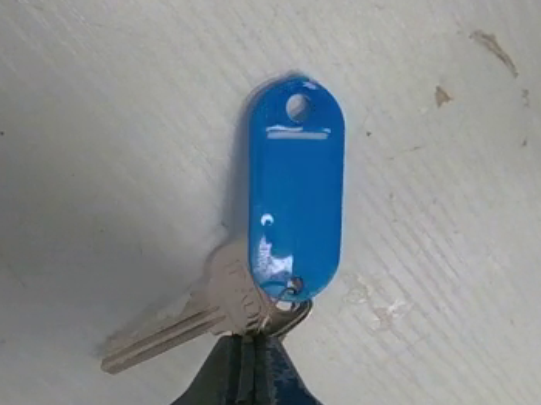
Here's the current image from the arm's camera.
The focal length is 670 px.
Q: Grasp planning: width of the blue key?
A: Looks like 2.1 centimeters.
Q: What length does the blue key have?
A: Around 5.1 centimeters long.
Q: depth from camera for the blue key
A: Roughly 14.4 centimeters.
